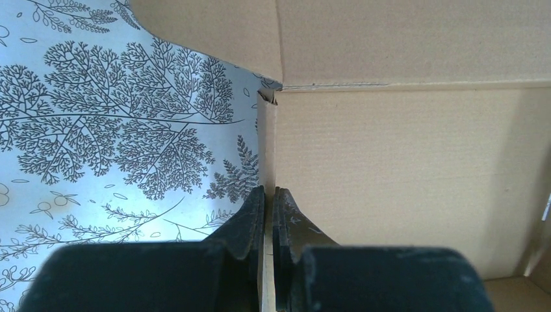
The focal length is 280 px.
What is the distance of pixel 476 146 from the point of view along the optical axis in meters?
0.229

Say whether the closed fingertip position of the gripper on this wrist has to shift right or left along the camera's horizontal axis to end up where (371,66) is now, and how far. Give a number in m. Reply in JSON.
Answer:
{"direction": "right", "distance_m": 0.046}

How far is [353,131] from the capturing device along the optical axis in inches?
7.87

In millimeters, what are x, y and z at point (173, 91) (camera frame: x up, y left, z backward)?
(43, 67, -180)

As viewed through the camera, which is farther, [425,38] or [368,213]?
[368,213]

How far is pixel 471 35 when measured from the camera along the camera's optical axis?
139 millimetres

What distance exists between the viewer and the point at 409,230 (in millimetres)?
241

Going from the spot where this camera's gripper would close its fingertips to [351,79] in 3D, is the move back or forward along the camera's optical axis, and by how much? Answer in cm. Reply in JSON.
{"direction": "back", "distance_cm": 2.2}

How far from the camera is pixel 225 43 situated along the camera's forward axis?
0.364 ft

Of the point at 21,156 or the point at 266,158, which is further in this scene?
the point at 21,156

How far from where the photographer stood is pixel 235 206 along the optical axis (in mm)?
223

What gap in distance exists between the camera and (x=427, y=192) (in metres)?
0.233

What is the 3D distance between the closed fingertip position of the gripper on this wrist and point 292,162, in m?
0.052

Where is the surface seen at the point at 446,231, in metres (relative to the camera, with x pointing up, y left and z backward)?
(-0.066, -0.154, -0.252)

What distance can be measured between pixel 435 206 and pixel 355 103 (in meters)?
0.123

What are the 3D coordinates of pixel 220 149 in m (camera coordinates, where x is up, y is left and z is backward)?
(0.007, 0.041, -0.204)

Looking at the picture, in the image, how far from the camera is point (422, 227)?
244 millimetres

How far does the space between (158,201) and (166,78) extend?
0.085 metres

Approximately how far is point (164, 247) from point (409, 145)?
0.710 feet

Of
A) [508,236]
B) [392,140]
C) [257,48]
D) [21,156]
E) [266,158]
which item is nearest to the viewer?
[257,48]

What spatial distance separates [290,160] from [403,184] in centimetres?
10.0

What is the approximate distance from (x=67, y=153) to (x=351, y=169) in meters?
0.188

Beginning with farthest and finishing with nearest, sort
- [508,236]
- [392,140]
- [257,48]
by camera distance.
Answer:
[508,236] > [392,140] > [257,48]

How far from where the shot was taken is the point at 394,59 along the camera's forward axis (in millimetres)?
130

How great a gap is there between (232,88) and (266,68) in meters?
0.083

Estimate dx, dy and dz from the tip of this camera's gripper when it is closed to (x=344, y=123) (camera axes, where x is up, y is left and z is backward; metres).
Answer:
(0.044, -0.050, -0.047)

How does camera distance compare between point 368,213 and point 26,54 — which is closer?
point 26,54
